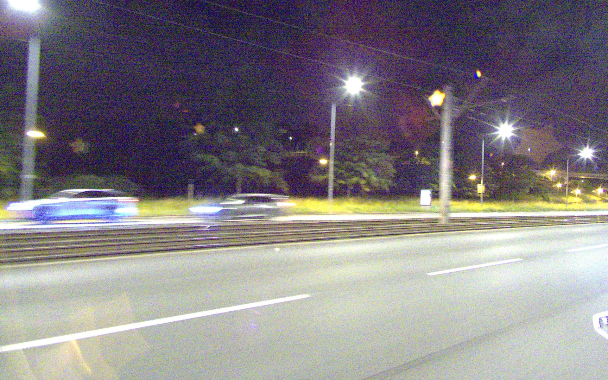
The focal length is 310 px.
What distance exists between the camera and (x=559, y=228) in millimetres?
13653

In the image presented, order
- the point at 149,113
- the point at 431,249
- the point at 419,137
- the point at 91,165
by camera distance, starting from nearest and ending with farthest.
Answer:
1. the point at 431,249
2. the point at 91,165
3. the point at 149,113
4. the point at 419,137

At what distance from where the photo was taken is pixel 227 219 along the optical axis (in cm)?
1442

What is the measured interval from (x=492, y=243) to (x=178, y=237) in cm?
908

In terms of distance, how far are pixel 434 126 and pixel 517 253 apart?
45.9 m

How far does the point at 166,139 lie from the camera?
39.9m

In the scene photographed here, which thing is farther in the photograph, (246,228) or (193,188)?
(193,188)

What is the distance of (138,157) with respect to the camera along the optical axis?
39.6m

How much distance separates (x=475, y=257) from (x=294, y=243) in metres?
4.20

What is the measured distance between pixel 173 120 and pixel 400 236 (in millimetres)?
46471

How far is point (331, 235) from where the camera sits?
9.79 metres

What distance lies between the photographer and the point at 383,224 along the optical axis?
14.2m

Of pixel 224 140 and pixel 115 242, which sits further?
pixel 224 140

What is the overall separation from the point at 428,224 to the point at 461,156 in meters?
48.6

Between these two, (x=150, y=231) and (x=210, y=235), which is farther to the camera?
(x=150, y=231)

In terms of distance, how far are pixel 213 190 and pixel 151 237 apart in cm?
4046

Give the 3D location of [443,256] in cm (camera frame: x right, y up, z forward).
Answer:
(310, -139, 706)

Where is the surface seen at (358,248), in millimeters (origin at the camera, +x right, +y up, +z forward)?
(1253, -1305, 7492)

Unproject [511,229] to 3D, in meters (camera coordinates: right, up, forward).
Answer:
(8.35, -1.44, 12.66)

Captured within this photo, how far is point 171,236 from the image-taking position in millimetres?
8878

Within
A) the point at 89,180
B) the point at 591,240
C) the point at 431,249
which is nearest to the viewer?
the point at 431,249

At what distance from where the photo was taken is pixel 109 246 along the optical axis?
8.08 meters

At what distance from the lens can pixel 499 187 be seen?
223 ft
